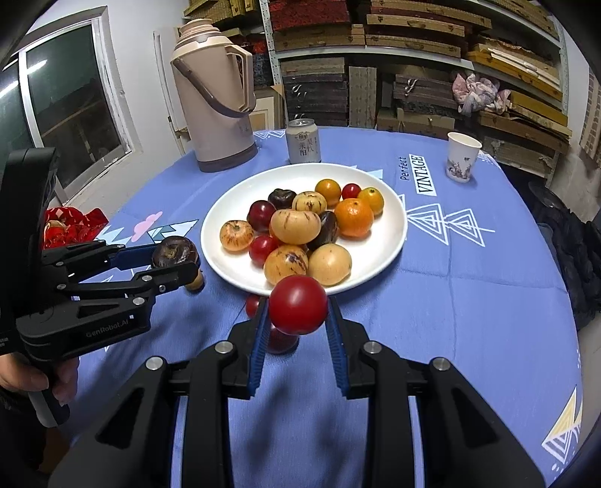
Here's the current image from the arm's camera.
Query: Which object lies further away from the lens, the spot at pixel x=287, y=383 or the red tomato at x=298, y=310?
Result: spot at pixel x=287, y=383
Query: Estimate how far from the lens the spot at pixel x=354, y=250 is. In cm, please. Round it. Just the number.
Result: 26
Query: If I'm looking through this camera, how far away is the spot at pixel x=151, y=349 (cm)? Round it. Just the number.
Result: 20
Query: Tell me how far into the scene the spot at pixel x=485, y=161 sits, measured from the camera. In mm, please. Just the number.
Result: 401
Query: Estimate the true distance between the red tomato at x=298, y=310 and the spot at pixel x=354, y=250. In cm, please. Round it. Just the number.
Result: 18
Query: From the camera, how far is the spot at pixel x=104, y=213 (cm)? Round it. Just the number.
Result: 100
